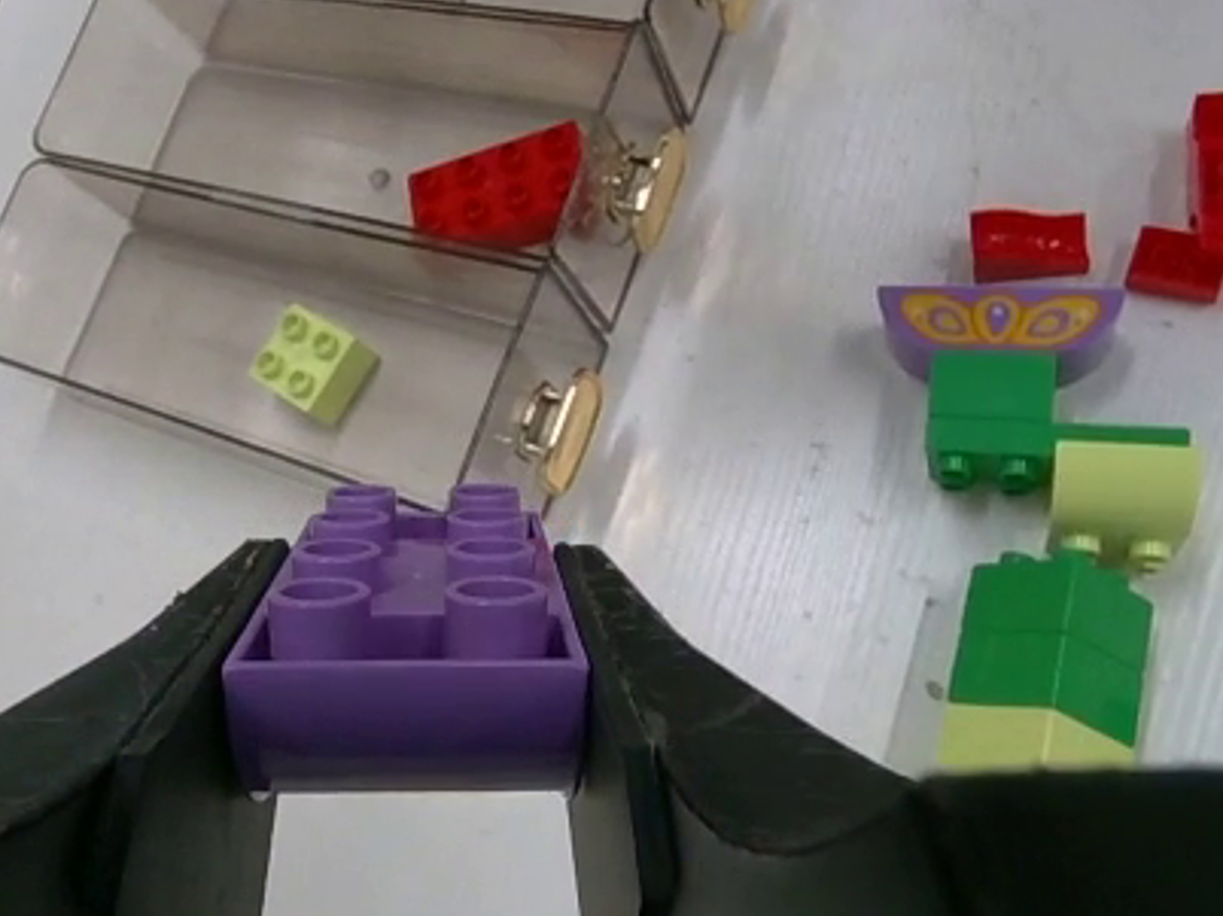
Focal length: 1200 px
To get the gold handle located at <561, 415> over to the green brick located at <311, 363>, would it have to go right or left in the image? left
Does the green brick located at <311, 363> come in narrower than 2 centimeters? Yes or no? no
Is the gold handle slimmer than 4 centimeters? Yes or no? yes
In this photo, would you say the gold handle is down or up from the purple brick located at <418, 664>? up
Relative to the photo, should the green brick located at <311, 363> be pushed down or up so it arrives at the purple brick located at <418, 664>? down
would the purple brick located at <418, 664> travel farther from the camera or closer to it on its way to the gold handle? farther
